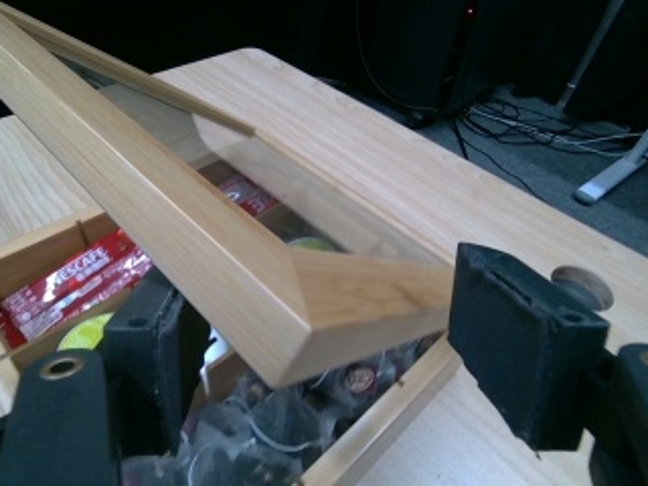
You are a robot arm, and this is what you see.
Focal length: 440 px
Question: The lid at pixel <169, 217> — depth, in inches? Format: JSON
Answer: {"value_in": 3.1}

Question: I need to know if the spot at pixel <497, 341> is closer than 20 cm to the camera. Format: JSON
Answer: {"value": true}

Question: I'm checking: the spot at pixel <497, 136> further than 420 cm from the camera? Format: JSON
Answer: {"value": false}

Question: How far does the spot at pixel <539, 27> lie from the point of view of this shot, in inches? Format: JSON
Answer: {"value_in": 75.0}

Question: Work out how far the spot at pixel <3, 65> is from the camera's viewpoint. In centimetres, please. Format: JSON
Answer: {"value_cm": 11.1}

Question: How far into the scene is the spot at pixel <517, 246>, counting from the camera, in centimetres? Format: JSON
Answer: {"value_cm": 41.5}

